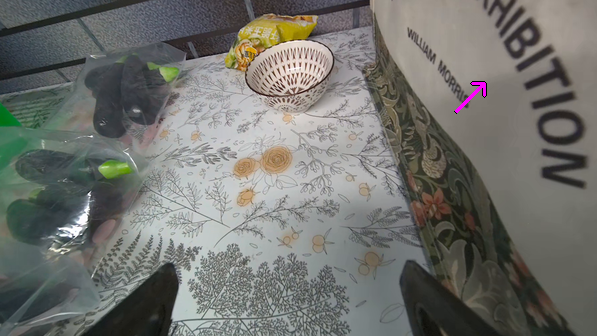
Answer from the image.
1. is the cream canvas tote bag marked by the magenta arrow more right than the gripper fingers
Yes
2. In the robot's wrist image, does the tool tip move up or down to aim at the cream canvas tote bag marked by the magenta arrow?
Up
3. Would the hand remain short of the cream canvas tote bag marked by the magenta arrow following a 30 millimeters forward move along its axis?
Yes
